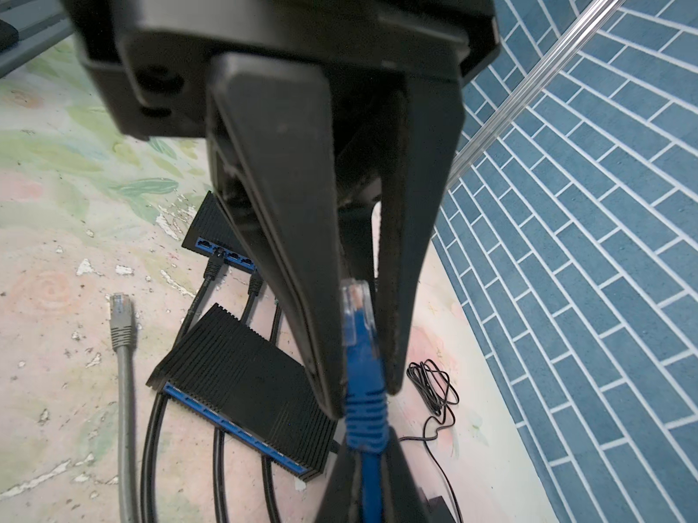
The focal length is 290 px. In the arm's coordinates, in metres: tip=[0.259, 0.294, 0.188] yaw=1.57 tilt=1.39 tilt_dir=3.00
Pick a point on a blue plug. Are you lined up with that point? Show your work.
Blue plug: pixel (360, 344)
Spot straight below the gripper: below the image
Offset right in the image ~ -0.021 m
Offset up in the image ~ 0.010 m
Image right, in the arm's axes = (cos(yaw), sin(yaw)) = (cos(1.57), sin(1.57)) = (0.001, 1.000)
Image up, in the arm's axes = (-sin(yaw), cos(yaw)) = (-1.000, 0.001)
Move = offset right * image right + offset up * image up = -0.021 * (0.001, 1.000) + 0.010 * (-1.000, 0.001) = (-0.010, -0.021) m
Target = tip + move = (0.259, 0.294) + (-0.010, -0.021) = (0.249, 0.273) m
Length of the move = sqrt((-0.010)**2 + (-0.021)**2) = 0.023 m
Lined up (within 0.02 m)? 0.023 >= 0.02, so no
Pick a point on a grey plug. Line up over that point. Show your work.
Grey plug: pixel (121, 317)
Spot straight below the gripper: below the image
Offset right in the image ~ -0.104 m
Offset up in the image ~ 0.113 m
Image right, in the arm's axes = (cos(yaw), sin(yaw)) = (cos(1.57), sin(1.57)) = (0.001, 1.000)
Image up, in the arm's axes = (-sin(yaw), cos(yaw)) = (-1.000, 0.001)
Move = offset right * image right + offset up * image up = -0.104 * (0.001, 1.000) + 0.113 * (-1.000, 0.001) = (-0.113, -0.104) m
Target = tip + move = (0.259, 0.294) + (-0.113, -0.104) = (0.146, 0.190) m
Length of the move = sqrt((-0.113)**2 + (-0.104)**2) = 0.154 m
Lined up before moving (within 0.02 m)? 0.154 >= 0.02, so no
